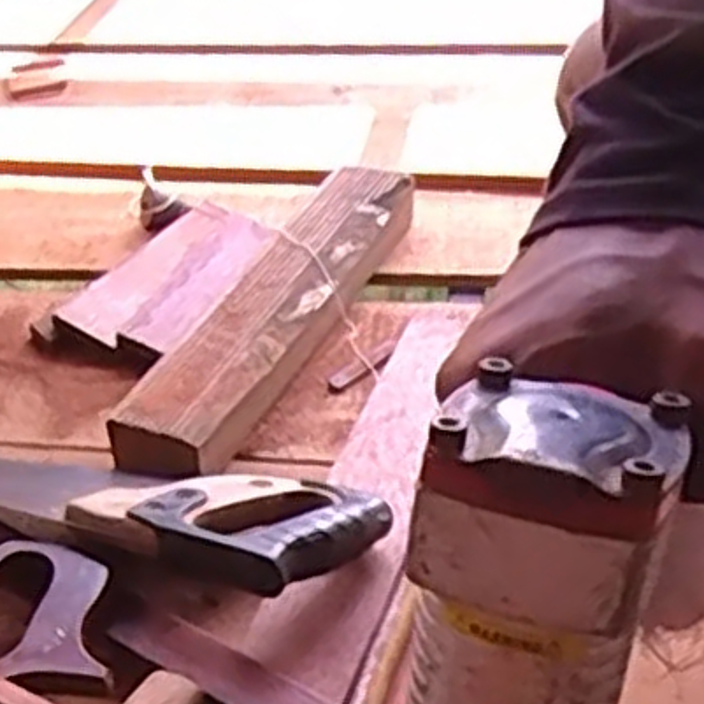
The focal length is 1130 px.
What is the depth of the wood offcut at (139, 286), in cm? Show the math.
Endpoints: (52, 346), (238, 213)
Real size ≈ 17.8 cm
Apparent size = √((238 - 52)² + (346 - 213)²) = 229 px
Distance = focal length × real size / apparent size = 1130 × 17.8 / 229 = 87.8 cm
